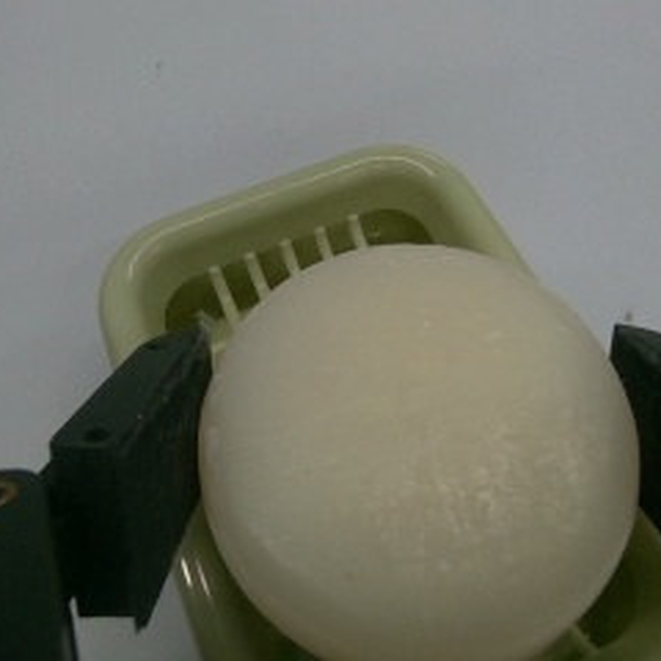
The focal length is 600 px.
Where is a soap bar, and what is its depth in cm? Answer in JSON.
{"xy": [422, 447], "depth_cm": 7.4}
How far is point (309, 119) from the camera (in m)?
0.183
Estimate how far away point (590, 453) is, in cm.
7.6
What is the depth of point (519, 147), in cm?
17.8
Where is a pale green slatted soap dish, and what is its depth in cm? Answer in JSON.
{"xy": [207, 260], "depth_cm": 13.5}
